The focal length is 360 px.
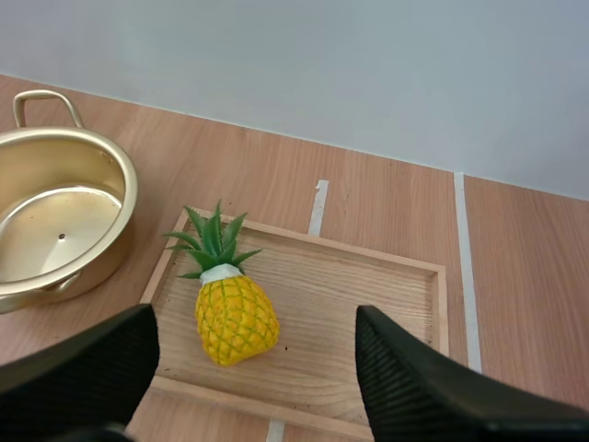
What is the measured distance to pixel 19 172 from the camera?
33.4 centimetres

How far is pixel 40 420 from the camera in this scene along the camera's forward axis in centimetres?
6.6

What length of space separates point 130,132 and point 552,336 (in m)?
0.506

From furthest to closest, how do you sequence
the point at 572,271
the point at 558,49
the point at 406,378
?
the point at 572,271
the point at 558,49
the point at 406,378

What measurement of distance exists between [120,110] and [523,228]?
1.660ft

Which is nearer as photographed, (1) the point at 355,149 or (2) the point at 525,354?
(2) the point at 525,354

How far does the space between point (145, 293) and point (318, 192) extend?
0.208 meters

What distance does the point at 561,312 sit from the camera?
356 millimetres

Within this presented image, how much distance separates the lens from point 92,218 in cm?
35.3

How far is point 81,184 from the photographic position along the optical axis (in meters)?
0.367

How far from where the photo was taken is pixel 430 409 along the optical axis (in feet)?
0.209

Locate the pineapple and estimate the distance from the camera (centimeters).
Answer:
[235, 314], 25.5 centimeters

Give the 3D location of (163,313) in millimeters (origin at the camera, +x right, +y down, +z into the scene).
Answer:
(-117, 77, 306)

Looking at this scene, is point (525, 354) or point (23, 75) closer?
point (525, 354)

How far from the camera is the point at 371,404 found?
0.313 ft

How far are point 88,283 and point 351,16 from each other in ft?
1.065

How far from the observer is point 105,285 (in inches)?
12.72

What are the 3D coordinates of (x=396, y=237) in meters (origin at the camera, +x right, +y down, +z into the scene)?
(0.105, 0.014, 0.385)
